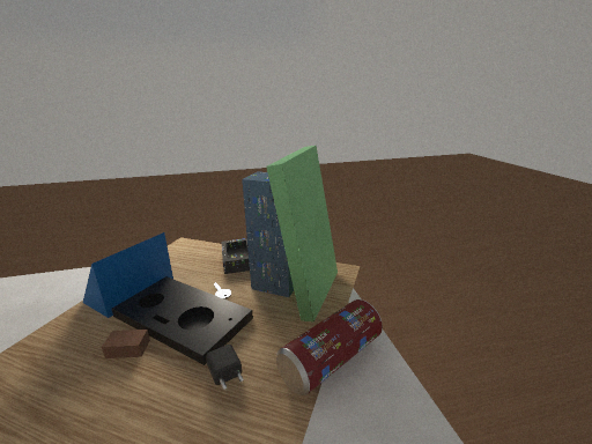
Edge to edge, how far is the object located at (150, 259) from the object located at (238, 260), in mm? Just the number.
86
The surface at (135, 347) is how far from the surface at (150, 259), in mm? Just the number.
154
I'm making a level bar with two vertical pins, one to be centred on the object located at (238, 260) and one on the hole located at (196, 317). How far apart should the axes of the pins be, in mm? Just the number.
183
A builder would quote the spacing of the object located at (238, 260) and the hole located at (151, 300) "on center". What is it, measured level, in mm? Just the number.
176
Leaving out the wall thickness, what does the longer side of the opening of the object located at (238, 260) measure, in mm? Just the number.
66
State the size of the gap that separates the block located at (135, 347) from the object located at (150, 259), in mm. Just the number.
59
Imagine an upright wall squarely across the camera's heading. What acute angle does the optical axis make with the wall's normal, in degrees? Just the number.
23
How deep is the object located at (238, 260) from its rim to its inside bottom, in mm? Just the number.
17
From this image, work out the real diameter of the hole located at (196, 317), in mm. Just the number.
48
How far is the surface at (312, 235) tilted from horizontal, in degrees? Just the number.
79
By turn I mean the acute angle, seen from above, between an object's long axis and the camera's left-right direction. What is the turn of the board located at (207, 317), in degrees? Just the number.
30
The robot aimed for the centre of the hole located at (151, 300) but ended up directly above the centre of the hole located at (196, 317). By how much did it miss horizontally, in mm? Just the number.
89
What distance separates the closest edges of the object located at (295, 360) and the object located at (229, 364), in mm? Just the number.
38
